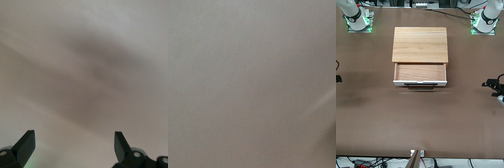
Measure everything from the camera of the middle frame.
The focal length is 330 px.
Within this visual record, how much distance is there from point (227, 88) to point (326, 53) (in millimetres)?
145

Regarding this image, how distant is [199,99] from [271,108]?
89 mm

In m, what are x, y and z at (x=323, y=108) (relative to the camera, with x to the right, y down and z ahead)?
(0.099, 0.034, 0.445)

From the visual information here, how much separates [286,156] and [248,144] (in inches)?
2.20

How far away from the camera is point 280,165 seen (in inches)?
16.81

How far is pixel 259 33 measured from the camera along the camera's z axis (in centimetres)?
41.6

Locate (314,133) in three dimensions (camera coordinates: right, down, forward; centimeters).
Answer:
(8.6, 6.8, 44.2)

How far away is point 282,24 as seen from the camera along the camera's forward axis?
42.5 centimetres

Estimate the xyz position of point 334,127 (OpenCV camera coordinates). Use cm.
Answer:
(11.8, 6.2, 45.2)

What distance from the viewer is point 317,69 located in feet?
1.45

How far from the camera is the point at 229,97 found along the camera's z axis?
405mm

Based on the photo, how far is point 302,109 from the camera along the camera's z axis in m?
0.44

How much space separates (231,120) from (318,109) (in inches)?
4.73

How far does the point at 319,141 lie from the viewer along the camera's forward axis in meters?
0.45

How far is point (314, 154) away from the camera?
1.452 ft

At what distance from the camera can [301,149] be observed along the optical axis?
1.430 ft
